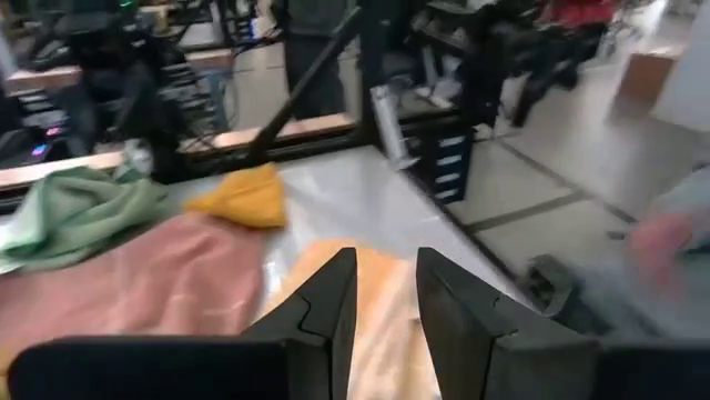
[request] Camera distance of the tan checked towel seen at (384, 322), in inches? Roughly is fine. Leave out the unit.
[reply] 13
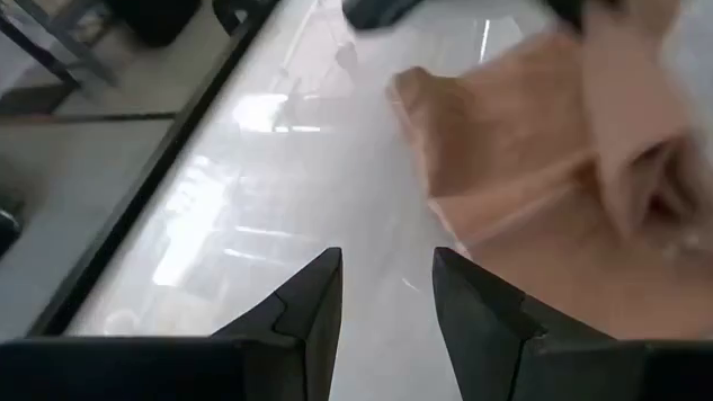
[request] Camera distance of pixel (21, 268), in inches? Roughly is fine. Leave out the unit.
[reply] 78
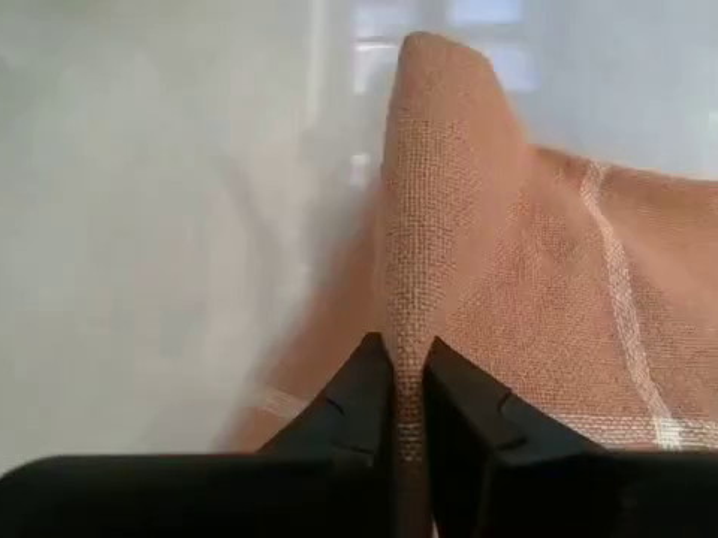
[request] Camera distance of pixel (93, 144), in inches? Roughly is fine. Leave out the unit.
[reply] 8
